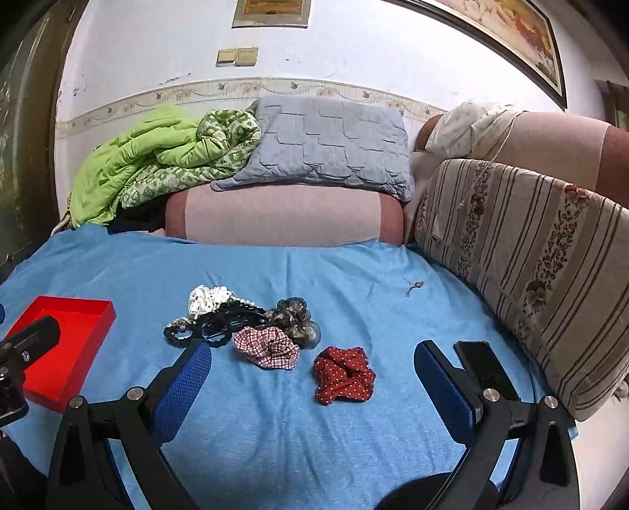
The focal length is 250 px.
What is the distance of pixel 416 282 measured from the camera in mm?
574

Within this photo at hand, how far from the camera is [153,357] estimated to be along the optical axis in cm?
28.6

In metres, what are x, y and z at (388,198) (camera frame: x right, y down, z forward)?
(0.251, -0.195, 0.804)

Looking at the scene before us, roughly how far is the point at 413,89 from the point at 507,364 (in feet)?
3.630

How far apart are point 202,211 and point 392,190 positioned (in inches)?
24.53

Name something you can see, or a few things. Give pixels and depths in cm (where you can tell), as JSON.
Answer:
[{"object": "striped cushion", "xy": [538, 266]}, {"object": "red dotted scrunchie", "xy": [343, 374], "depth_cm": 28.2}, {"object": "small thread scrap", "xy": [413, 286]}, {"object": "grey scrunchie", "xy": [294, 318], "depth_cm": 36.2}, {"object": "pink bolster", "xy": [280, 213], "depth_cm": 73.4}, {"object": "checked scrunchie", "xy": [266, 346], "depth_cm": 29.4}]

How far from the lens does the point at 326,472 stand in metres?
0.180

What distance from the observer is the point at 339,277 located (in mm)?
568

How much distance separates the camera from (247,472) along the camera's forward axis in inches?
6.64

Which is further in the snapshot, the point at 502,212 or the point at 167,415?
the point at 502,212

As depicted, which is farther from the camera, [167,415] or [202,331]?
[202,331]

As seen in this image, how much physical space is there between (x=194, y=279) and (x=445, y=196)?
69.7cm

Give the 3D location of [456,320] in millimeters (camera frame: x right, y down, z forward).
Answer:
(293, 130, 435)

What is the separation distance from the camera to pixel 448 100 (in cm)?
89.5

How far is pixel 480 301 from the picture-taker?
47.5cm

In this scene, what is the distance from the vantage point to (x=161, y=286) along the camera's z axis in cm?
45.8

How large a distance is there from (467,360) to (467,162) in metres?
0.506

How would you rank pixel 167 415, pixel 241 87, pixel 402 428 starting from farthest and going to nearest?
pixel 241 87
pixel 402 428
pixel 167 415
